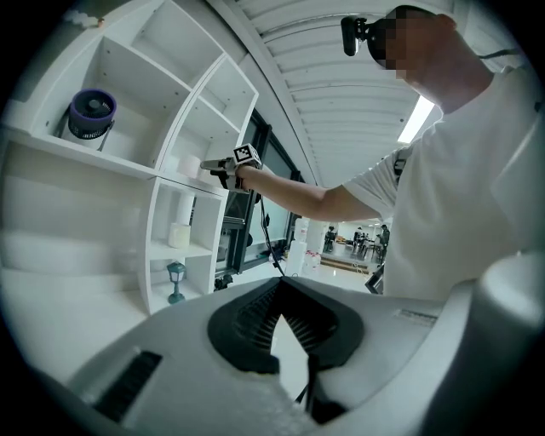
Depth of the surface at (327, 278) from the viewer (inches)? 108.7 inches or so.
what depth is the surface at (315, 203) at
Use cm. Roughly 36.0 centimetres from the viewpoint.
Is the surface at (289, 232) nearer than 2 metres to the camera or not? nope
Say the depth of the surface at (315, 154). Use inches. Its depth is about 111.0 inches.
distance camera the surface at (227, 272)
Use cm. That's 150.7 centimetres.
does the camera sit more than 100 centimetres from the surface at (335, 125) yep
